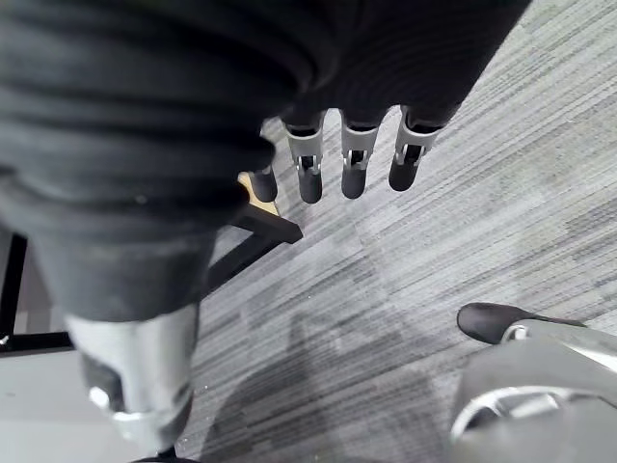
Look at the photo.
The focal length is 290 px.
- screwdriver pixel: No screwdriver visible.
- the spot at pixel 546,313 z-depth: 51.3 cm.
- grey striped floor (x, y): 463,222
